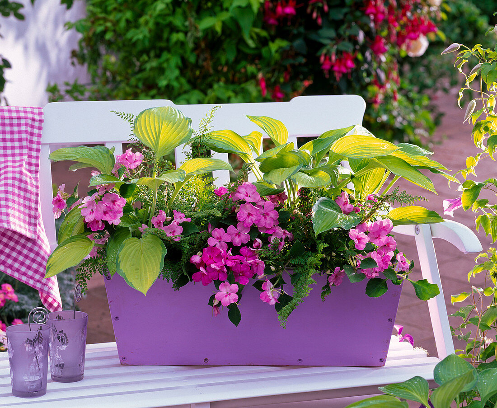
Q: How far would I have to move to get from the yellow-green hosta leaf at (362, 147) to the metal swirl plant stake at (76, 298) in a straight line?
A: Looks like 56.3 cm.
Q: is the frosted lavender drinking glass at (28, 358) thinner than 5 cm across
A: No.
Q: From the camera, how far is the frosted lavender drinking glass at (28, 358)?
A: Approximately 128.1 cm.
